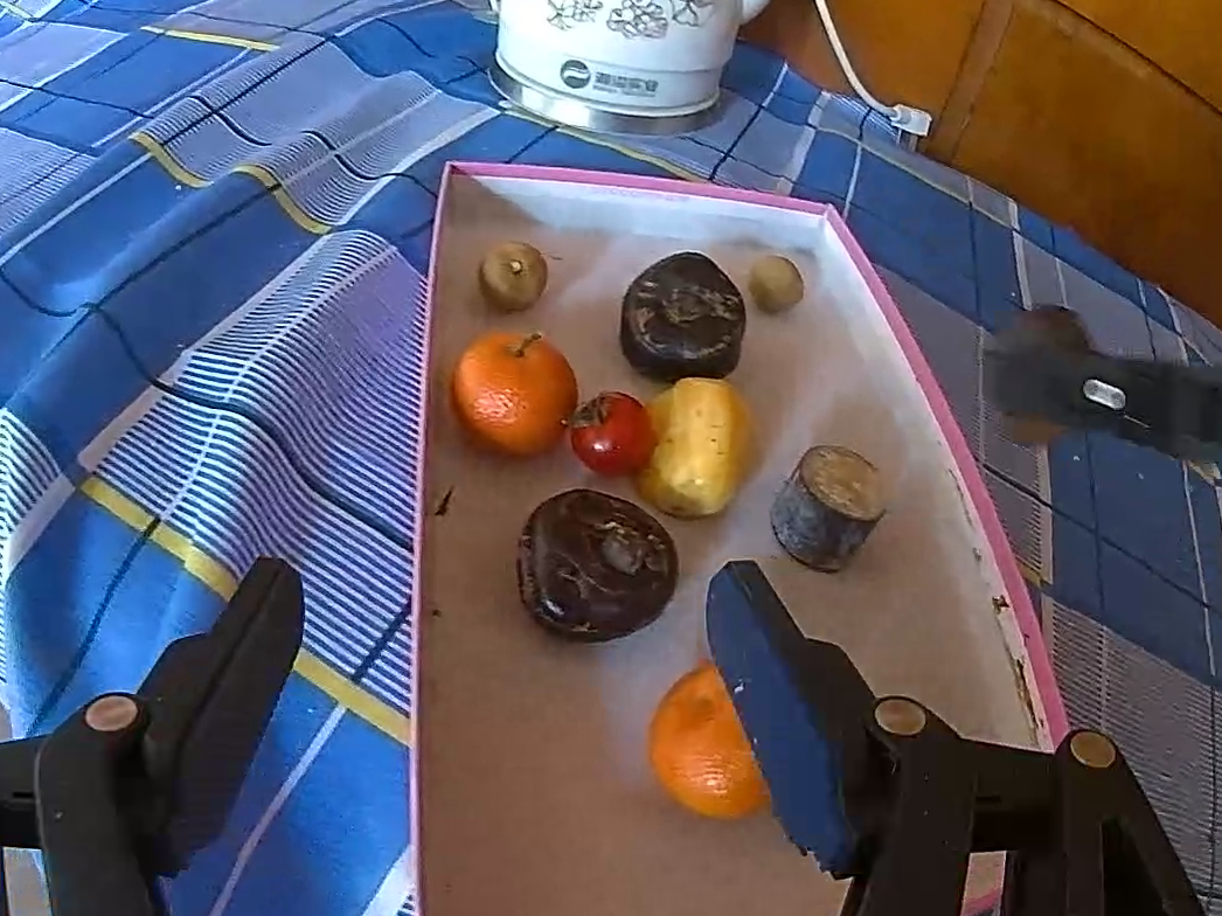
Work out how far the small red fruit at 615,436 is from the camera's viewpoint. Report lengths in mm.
~218 millimetres.
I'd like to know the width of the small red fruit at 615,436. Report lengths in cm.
~2.7 centimetres.
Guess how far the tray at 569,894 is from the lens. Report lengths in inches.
~5.6 inches.
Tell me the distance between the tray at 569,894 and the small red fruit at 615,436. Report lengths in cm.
~13.3 centimetres.
